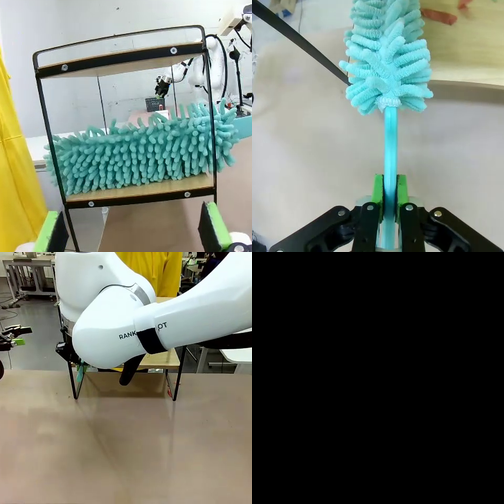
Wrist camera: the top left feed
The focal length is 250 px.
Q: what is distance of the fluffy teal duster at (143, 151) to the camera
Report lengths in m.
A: 0.337
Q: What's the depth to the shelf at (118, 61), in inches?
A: 11.2
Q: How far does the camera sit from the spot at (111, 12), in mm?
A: 3496
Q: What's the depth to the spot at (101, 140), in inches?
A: 13.5
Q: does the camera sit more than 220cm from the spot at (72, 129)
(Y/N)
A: Y
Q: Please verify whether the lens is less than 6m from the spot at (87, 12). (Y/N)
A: Y
